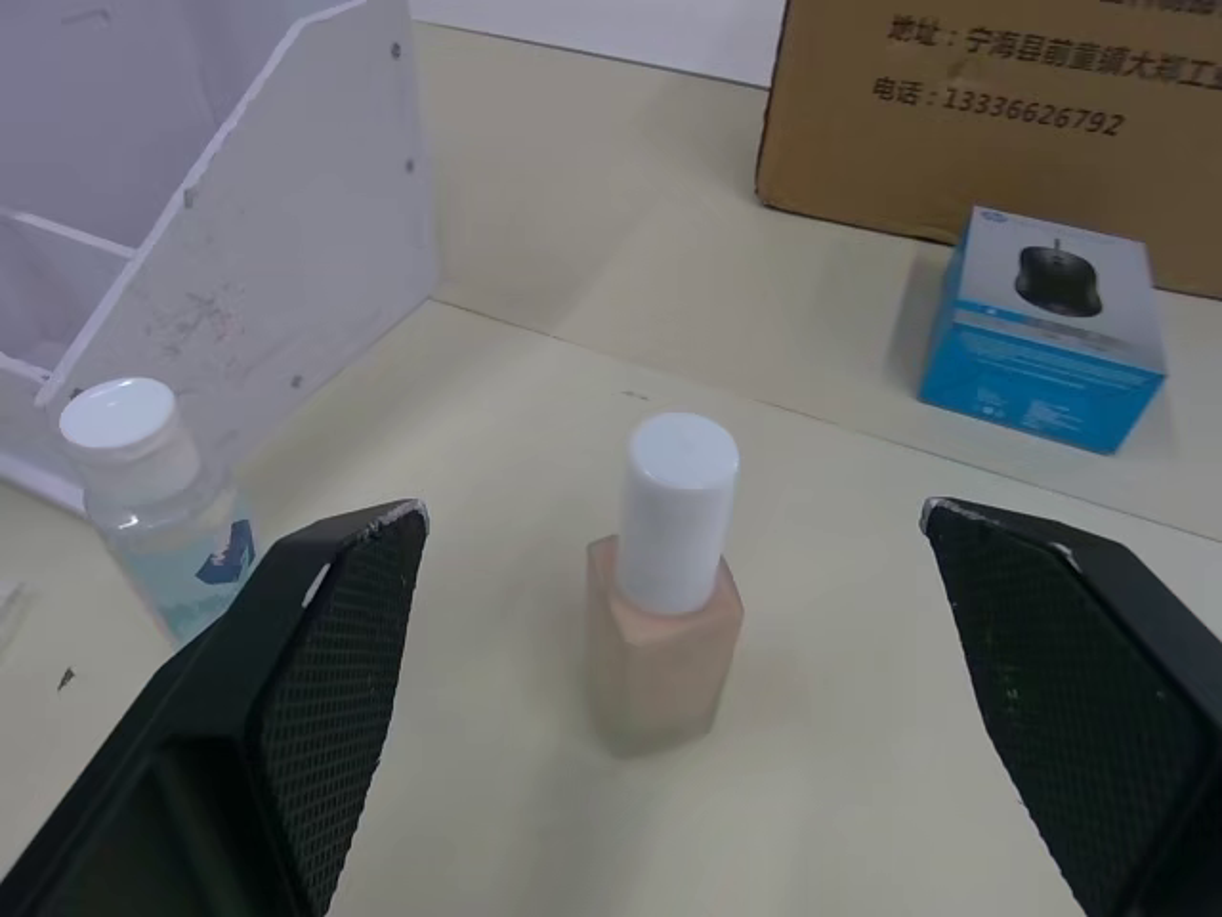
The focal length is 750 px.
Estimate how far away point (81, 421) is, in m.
0.160
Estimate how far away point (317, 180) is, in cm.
27.7
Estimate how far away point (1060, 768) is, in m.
0.074
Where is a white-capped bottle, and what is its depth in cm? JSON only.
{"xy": [172, 516], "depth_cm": 17.0}
